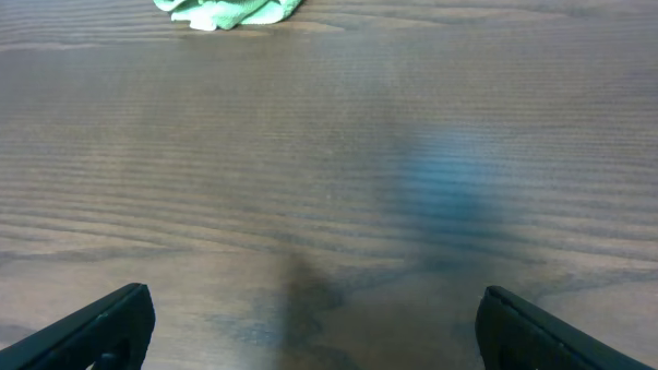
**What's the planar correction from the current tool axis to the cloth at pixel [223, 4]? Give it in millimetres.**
Shift 70mm left and 73mm up.

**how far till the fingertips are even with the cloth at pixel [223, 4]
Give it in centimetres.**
I'd say 24.2cm.

